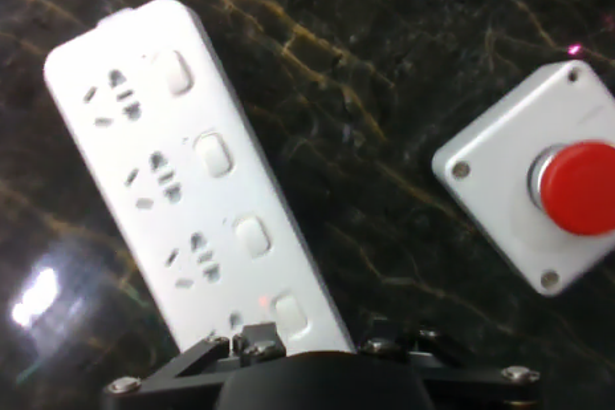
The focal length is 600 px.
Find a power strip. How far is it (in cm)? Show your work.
Position in the image: (141, 90)
Edges: (123, 234), (266, 165)
Apparent size = √((266 - 123)² + (234 - 165)²) = 159 px
Physical size ≈ 7.5 cm
Distance = focal length · physical size / apparent size = 600 · 7.5 / 159 = 28.3 cm
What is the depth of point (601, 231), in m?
0.215
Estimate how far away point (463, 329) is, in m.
0.316
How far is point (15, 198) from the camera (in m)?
0.310
